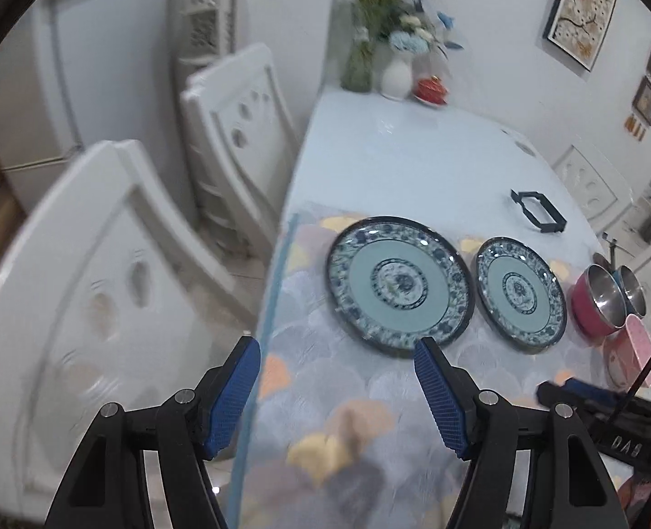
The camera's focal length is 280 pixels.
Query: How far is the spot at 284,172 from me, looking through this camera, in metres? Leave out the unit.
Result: 0.622
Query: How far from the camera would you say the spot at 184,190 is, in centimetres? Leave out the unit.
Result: 108.7
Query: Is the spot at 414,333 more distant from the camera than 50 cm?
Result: no
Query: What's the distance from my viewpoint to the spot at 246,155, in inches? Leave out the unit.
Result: 17.9
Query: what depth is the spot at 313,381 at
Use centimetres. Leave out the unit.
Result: 23.1
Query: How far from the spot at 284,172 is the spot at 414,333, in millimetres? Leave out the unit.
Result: 489
